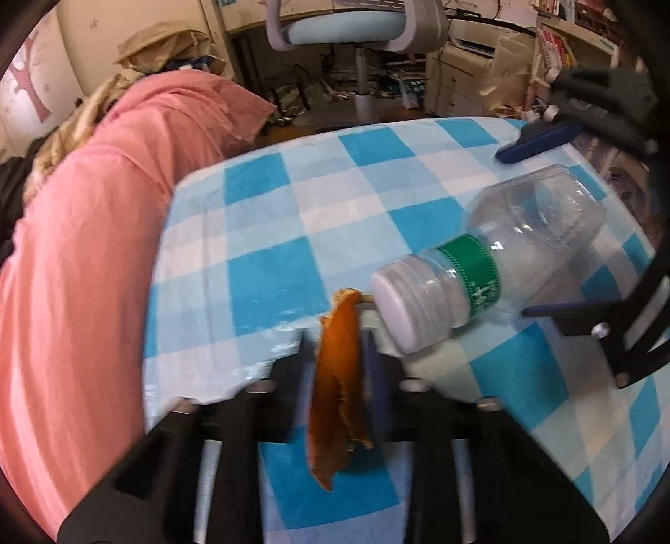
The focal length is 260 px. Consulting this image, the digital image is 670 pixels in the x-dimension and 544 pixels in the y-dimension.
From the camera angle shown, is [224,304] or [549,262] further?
[224,304]

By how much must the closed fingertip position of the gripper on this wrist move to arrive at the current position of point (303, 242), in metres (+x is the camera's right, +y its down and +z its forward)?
(-0.018, -0.053, 0.027)

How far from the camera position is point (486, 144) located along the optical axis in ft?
0.667

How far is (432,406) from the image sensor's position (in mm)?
66

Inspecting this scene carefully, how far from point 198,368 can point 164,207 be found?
164mm

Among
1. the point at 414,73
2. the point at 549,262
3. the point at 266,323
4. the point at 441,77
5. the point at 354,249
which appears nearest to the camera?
the point at 549,262

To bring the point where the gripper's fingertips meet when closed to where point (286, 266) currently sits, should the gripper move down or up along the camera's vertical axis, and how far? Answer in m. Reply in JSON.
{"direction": "up", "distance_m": 0.038}

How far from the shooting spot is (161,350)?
0.125 m

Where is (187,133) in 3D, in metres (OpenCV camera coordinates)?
(-0.199, -0.189, 0.274)

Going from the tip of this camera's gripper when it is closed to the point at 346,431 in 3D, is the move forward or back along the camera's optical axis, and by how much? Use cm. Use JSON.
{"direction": "back", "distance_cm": 4.4}

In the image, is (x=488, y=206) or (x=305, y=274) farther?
(x=305, y=274)

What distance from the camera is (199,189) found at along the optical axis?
0.201 meters

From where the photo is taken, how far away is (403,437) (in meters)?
0.063

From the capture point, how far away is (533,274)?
78mm

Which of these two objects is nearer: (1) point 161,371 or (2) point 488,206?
(2) point 488,206

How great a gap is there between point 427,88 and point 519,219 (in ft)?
4.135

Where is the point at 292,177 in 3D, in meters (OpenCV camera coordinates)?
(-0.033, -0.075, 0.193)

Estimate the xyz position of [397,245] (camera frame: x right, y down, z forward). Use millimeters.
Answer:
(38, -16, 150)

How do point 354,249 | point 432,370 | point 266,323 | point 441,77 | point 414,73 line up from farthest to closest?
point 414,73 > point 441,77 > point 354,249 > point 266,323 > point 432,370

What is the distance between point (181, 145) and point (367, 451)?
35.9 centimetres

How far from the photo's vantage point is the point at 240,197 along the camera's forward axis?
7.36 inches

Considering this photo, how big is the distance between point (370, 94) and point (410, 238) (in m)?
0.684

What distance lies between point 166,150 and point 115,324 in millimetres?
218

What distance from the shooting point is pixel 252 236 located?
0.541 feet

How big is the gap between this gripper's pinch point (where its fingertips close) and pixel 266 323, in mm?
36

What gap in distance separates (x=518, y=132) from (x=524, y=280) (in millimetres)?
258

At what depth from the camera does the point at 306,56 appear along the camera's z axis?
1.073m
